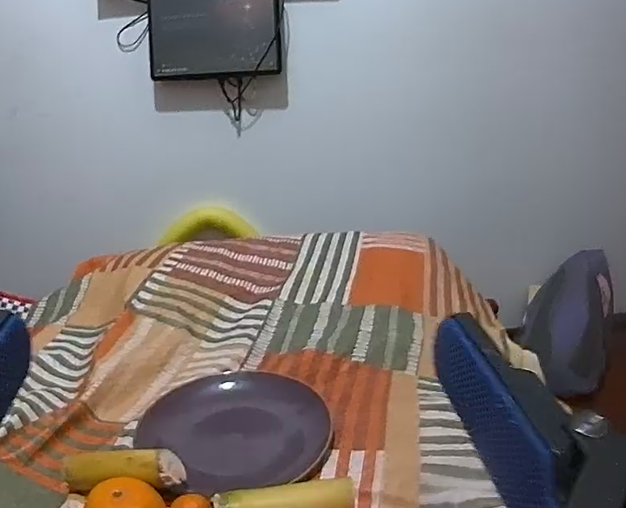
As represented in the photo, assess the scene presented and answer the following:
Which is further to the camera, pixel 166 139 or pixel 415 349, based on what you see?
pixel 166 139

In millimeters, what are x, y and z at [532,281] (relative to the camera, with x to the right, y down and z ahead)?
(771, 114, 1636)

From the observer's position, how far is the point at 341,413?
0.52 metres

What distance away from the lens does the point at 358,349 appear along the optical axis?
63.1 cm

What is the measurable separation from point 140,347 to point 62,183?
1.14m

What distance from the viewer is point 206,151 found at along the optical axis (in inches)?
58.23

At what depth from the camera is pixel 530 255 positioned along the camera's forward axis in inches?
63.19

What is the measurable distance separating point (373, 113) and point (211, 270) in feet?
2.87

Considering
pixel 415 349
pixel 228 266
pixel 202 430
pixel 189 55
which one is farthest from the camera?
pixel 189 55

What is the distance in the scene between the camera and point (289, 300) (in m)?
0.74

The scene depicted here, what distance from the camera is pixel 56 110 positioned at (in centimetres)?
141.9

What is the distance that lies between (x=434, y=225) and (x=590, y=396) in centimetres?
78.2

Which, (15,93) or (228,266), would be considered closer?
(228,266)

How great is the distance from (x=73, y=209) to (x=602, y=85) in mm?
1848

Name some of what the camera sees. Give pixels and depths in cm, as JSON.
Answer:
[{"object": "blue backpack", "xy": [571, 326], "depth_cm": 137.3}, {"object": "empty purple plate", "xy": [236, 426], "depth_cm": 49.4}]

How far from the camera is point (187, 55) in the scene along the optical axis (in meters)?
1.31

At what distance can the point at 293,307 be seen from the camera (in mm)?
724

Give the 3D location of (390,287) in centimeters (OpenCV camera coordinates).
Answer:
(11.8, 5.2, 75.9)
